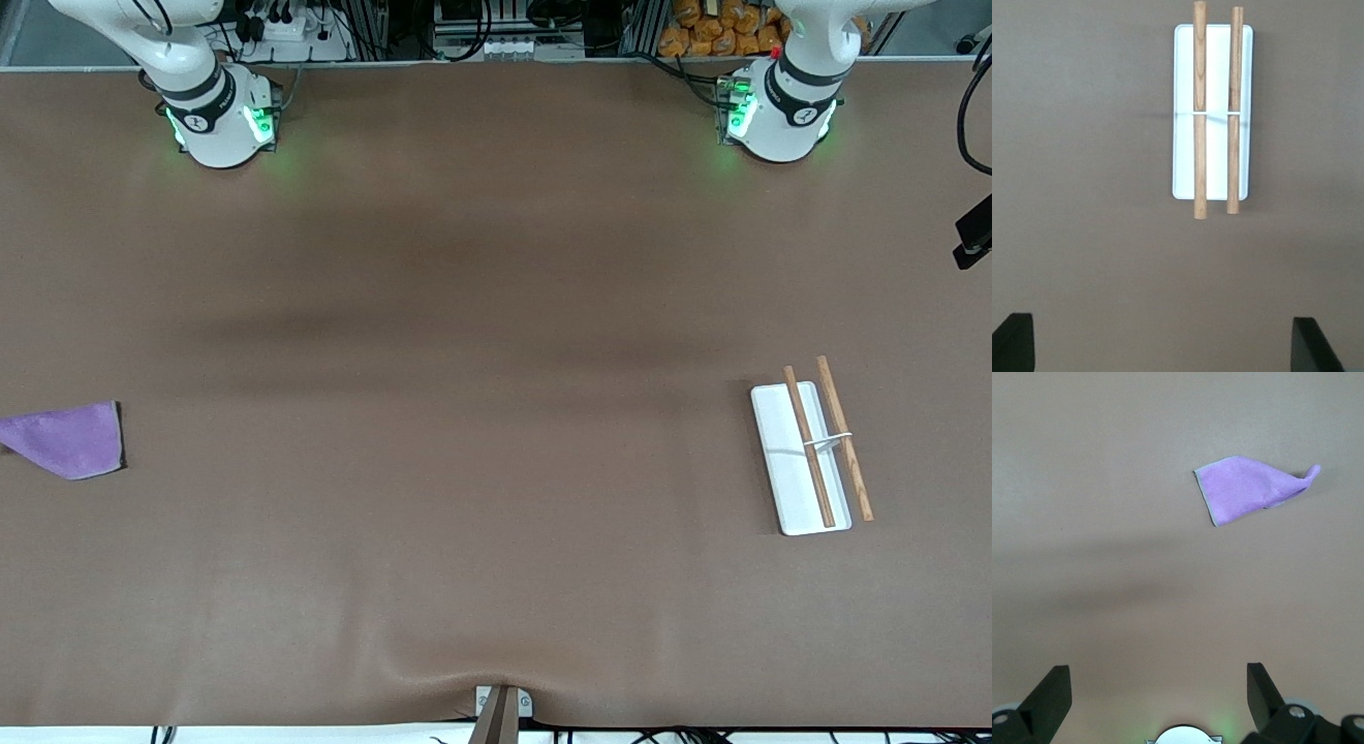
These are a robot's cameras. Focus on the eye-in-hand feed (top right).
**Question:** Determine how far the end effector tips are from the rack at column 1216, row 148. Answer in a sentence.
**Answer:** That's about 17 in.

